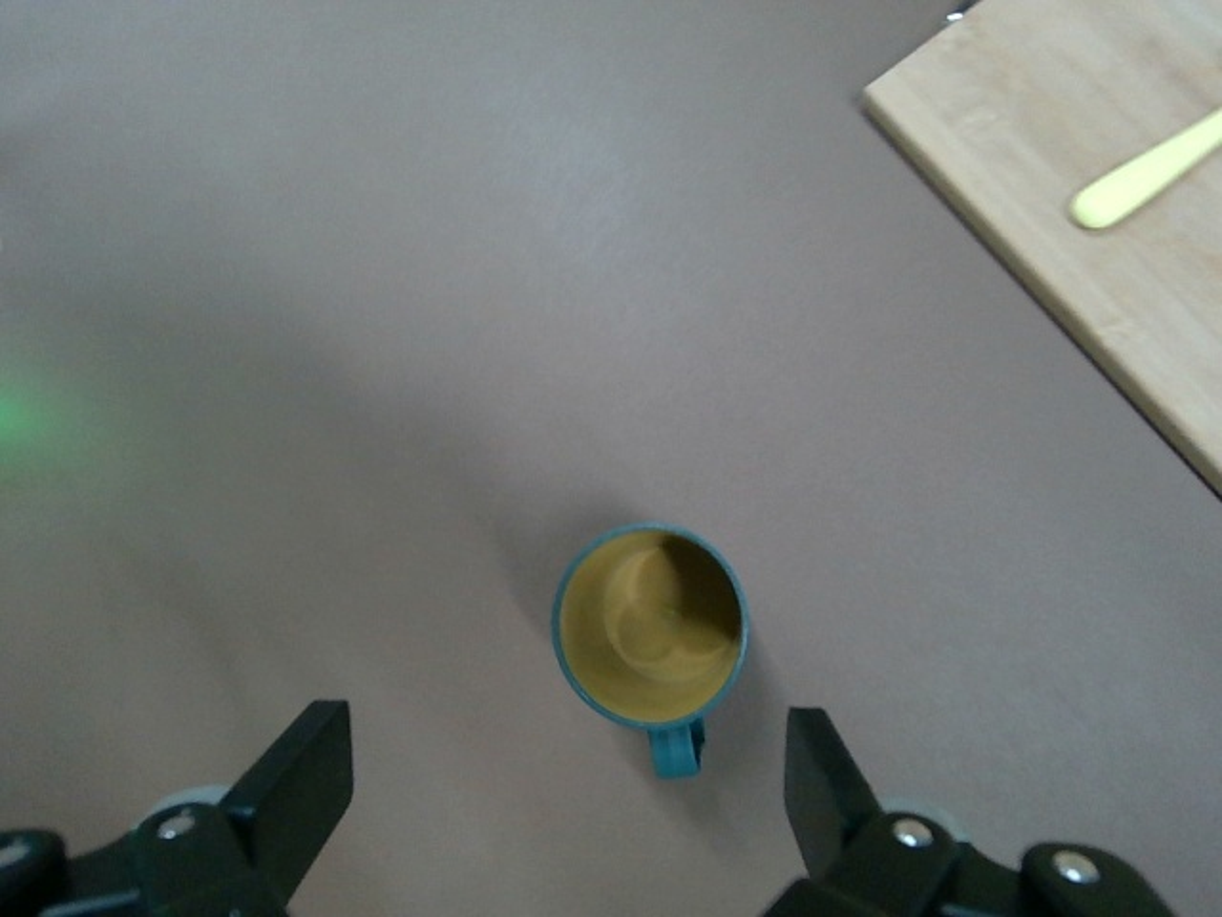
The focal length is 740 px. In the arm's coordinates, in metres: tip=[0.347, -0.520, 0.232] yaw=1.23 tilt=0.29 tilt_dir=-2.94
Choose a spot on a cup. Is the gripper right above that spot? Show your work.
Cup: pixel (650, 631)
Going straight down, the gripper lands at: (668, 653)
Error right in the image ≈ -0.009 m
Error up in the image ≈ 0.012 m
Image right, in the arm's axes = (cos(yaw), sin(yaw)) = (cos(1.23), sin(1.23)) = (0.334, 0.942)
Image up, in the arm's axes = (-sin(yaw), cos(yaw)) = (-0.942, 0.334)
Move = error right × image right + error up × image up = -0.009 × (0.334, 0.942) + 0.012 × (-0.942, 0.334) = (-0.014, -0.004) m
New position = tip + move = (0.347, -0.520) + (-0.014, -0.004) = (0.333, -0.524) m
Distance to move = √((-0.014)² + (-0.004)²) = 0.015 m
Lined up (within 0.02 m)? 0.015 < 0.02, so yes
